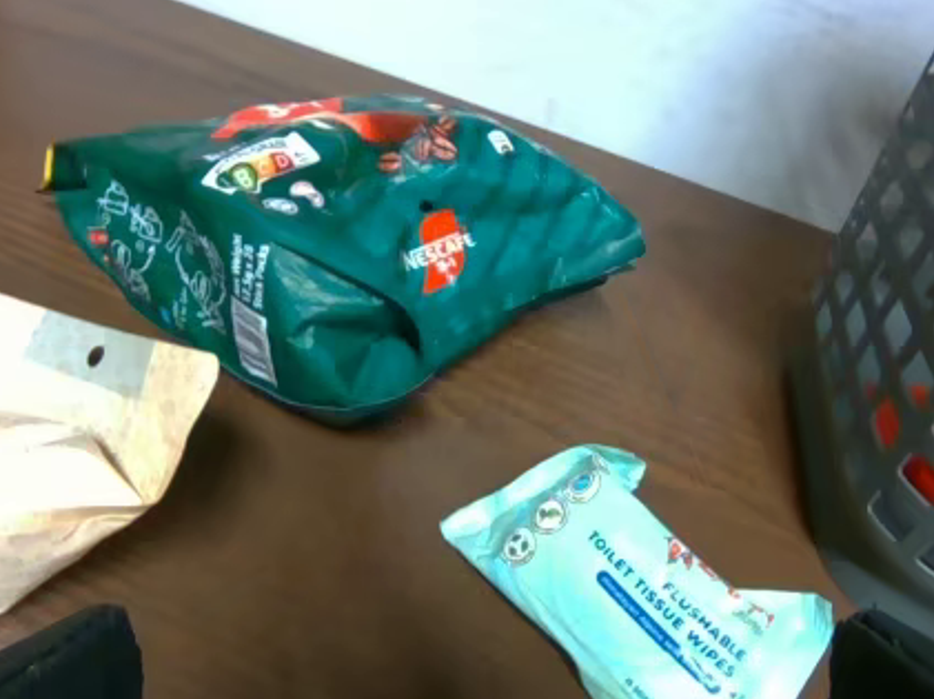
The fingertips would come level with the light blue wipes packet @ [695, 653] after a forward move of 9.2 cm.
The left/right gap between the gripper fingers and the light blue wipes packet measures 6.6 cm to the right.
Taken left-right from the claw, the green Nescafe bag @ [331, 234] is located 5.7 cm to the left.
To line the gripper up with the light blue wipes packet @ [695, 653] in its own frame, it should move 6.6 cm to the right and 9.6 cm down.
